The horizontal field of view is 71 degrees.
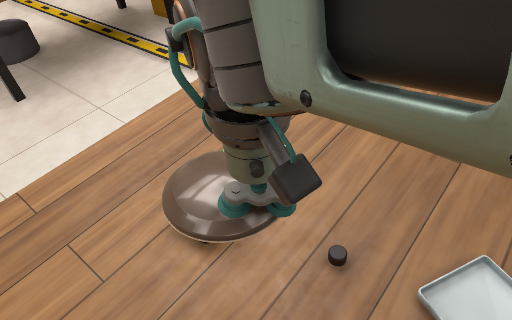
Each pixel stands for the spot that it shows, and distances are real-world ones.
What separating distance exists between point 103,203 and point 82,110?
2.06 m

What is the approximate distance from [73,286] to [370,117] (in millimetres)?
683

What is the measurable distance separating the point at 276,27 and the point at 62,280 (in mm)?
685

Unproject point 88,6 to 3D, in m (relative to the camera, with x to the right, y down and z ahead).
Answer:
(-1.929, -1.767, 4.165)

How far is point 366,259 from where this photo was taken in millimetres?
622

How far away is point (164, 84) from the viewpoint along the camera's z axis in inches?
107.36

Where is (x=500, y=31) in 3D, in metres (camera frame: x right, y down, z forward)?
(0.048, -0.025, 0.071)

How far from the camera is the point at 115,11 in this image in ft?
13.01

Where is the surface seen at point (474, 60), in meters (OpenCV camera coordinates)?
(0.047, -0.022, 0.079)

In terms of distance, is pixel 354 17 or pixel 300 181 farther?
pixel 300 181

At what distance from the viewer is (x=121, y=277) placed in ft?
2.10

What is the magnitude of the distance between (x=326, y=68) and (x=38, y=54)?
3915 millimetres

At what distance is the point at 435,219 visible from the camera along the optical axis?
2.191ft

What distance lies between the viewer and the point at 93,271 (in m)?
0.65

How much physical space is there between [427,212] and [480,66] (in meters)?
0.67

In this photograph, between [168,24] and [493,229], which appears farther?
[168,24]

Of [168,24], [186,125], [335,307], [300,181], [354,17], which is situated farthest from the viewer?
[168,24]

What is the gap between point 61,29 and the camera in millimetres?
3724

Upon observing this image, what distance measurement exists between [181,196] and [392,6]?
32.2 cm

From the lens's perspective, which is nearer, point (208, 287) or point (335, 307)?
point (335, 307)

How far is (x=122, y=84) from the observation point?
9.135 ft

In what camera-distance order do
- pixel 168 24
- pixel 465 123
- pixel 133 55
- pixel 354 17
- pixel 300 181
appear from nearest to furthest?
pixel 465 123 < pixel 354 17 < pixel 300 181 < pixel 133 55 < pixel 168 24

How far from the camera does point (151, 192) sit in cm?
78.4
